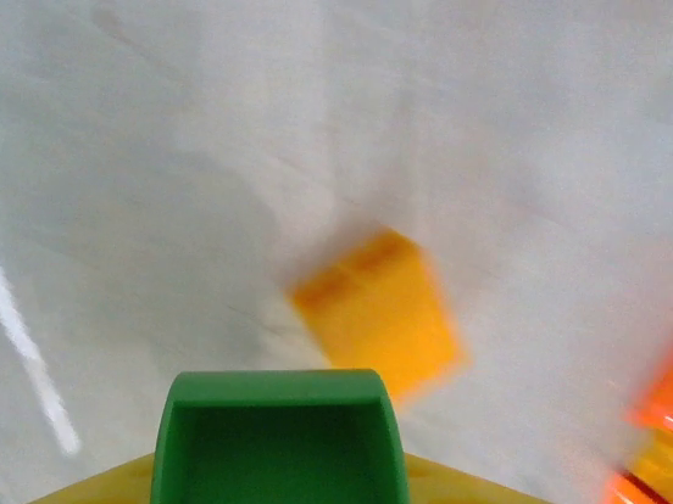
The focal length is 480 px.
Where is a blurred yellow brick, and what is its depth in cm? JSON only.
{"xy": [381, 311], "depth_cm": 11.0}
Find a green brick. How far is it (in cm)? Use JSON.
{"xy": [273, 488], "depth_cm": 7.5}
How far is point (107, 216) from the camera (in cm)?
9.9
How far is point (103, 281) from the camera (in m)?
0.104
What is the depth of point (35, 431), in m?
0.114
